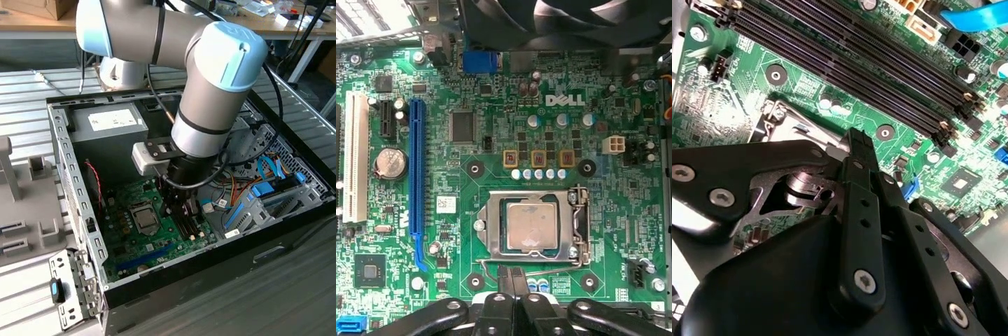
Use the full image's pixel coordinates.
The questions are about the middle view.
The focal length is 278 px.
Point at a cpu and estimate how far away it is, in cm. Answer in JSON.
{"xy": [531, 224], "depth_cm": 17.8}
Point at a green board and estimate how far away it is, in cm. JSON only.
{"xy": [498, 98], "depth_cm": 19.0}
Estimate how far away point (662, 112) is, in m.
0.184
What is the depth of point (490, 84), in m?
0.190
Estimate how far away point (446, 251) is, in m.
0.186
